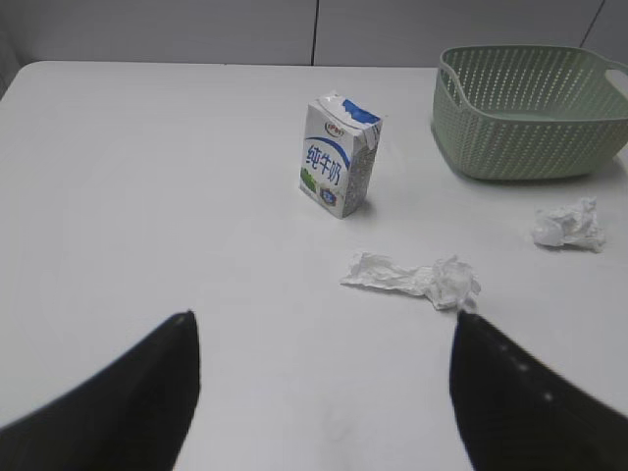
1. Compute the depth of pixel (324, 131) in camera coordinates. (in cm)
about 38.8 centimeters
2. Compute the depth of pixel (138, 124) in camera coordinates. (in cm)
about 55.0 centimeters
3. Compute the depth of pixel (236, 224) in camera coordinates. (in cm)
about 44.7 centimeters
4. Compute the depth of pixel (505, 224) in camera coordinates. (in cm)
about 47.3 centimeters
